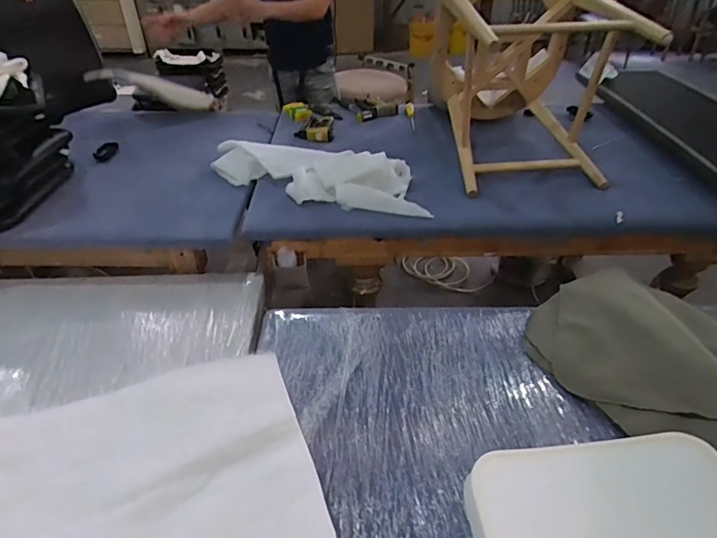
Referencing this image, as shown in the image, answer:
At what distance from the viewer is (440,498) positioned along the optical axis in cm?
84.2

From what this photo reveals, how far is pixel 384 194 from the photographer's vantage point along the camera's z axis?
1.419m

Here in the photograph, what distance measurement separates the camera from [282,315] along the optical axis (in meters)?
1.255

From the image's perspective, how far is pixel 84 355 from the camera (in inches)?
45.14

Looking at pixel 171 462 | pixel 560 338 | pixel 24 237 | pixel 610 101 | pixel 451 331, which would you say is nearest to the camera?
pixel 171 462

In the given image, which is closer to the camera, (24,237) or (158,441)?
(158,441)

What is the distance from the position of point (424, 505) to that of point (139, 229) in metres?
1.068

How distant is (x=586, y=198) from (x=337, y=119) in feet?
3.275

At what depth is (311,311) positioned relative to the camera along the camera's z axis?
1.257 m

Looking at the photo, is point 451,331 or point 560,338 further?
point 451,331

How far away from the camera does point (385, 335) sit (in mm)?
1168

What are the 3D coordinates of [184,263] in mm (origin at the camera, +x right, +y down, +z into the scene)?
(-499, -14, 1401)

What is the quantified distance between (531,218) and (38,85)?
145.1 cm

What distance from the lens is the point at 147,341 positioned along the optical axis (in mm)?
1181

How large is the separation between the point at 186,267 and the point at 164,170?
1.304 feet

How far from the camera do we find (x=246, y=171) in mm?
1557

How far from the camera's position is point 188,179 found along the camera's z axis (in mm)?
1554

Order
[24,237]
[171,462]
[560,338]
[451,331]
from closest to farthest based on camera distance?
[171,462] < [560,338] < [451,331] < [24,237]

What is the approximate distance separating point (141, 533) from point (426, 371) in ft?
2.062

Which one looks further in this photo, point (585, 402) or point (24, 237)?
point (24, 237)

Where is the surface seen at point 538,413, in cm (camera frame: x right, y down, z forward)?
(37.5, 30.2, 98.8)

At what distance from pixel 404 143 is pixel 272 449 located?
4.216ft

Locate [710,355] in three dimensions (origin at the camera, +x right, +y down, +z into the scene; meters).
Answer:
(0.747, 0.183, 1.006)
